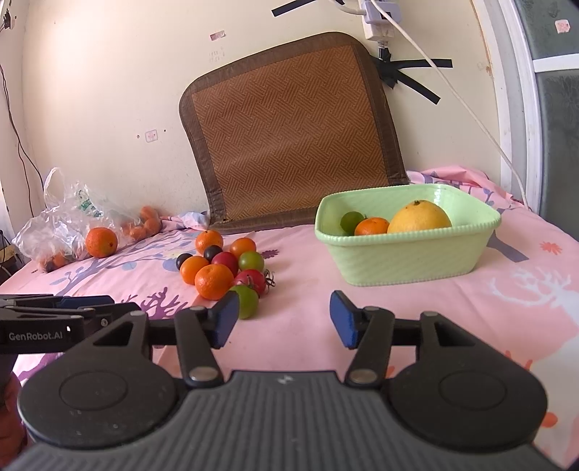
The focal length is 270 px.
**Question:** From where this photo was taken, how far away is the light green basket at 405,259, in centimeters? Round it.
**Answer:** 20 cm

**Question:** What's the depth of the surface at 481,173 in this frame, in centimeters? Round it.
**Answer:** 41 cm

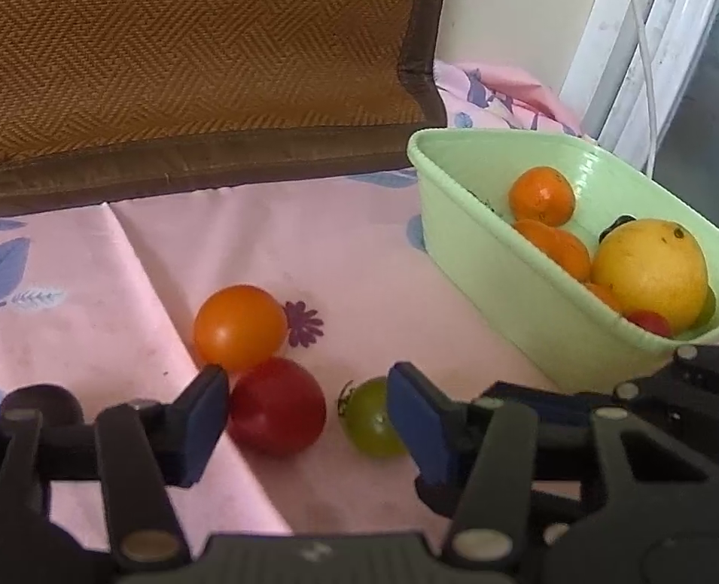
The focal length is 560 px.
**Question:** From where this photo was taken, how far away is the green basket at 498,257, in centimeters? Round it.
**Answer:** 23 cm

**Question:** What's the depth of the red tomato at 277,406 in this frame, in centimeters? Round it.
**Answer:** 16 cm

